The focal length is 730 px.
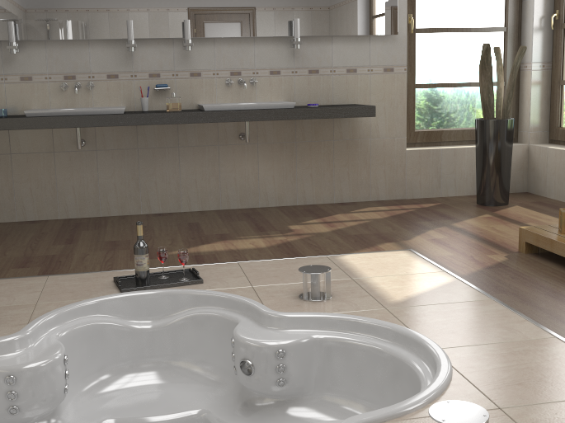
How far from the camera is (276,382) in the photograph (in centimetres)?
293

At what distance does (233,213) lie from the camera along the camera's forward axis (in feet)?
18.1

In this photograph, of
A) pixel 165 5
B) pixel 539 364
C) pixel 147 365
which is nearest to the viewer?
pixel 539 364

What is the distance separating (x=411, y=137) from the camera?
6052mm

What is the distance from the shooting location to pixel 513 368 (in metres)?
2.47

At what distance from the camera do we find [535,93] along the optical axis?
6.03 m

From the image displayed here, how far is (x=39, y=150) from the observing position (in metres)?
5.32

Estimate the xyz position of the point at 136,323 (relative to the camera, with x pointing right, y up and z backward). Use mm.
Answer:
(-678, -520, -3388)

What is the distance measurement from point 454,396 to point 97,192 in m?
3.79

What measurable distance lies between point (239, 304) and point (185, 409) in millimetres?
504

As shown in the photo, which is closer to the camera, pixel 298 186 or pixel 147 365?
pixel 147 365

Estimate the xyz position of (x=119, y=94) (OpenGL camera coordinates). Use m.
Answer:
(-1.20, 0.86, -5.37)

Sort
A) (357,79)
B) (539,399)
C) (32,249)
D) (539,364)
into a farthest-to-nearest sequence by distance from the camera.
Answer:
1. (357,79)
2. (32,249)
3. (539,364)
4. (539,399)

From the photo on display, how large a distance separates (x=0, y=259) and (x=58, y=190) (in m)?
1.27

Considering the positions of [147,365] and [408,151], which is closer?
[147,365]

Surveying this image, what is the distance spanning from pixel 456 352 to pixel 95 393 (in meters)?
1.59

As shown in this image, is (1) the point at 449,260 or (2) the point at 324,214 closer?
(1) the point at 449,260

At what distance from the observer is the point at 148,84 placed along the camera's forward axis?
540 cm

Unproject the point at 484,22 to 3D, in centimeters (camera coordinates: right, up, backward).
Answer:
(166, 156, -604)

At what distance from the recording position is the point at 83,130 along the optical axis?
5.36 meters

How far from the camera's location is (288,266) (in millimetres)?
3885

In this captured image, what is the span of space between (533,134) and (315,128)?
6.11ft

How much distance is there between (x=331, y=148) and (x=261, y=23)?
1107 mm
